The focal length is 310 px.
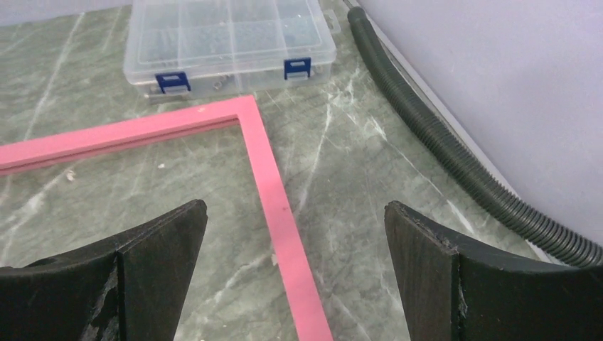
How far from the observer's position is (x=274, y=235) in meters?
0.227

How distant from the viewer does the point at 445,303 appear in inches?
3.33

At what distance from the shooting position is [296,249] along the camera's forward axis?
0.222 m

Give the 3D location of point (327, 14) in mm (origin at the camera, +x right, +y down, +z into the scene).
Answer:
(27, -206, 410)

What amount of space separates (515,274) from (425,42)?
36.4 cm

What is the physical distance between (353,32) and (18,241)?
378 millimetres

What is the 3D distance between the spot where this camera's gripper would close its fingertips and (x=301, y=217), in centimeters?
10.8

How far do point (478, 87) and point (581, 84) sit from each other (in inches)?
3.71

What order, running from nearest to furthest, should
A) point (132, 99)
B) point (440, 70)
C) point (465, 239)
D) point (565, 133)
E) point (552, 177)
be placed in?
point (465, 239) < point (565, 133) < point (552, 177) < point (132, 99) < point (440, 70)

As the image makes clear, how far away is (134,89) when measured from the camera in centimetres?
32.5

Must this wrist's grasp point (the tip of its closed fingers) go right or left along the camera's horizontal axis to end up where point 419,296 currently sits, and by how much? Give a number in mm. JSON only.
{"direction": "right", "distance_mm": 44}

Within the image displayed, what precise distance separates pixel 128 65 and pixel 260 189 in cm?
17.2

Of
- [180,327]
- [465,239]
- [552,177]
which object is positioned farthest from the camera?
[552,177]

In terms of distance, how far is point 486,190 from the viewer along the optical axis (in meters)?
0.255

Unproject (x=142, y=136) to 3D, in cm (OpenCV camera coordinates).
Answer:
(-14.7, -2.9, 27.5)

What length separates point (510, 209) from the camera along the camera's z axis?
0.247m

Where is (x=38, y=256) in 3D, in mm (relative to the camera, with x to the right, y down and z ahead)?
(-201, 66, 229)

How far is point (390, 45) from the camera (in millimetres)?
400

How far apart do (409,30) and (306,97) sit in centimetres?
17.2

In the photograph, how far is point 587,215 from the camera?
24.7cm

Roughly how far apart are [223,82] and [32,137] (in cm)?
18.5

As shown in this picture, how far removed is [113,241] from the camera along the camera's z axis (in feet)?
0.303

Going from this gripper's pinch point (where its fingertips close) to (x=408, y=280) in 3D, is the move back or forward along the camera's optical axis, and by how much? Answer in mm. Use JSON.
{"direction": "back", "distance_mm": 35}

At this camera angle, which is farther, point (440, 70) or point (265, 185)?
point (440, 70)

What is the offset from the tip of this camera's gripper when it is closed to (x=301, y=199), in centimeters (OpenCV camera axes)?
(0.1, 0.7, 11.5)

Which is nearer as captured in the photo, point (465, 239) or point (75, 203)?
point (465, 239)
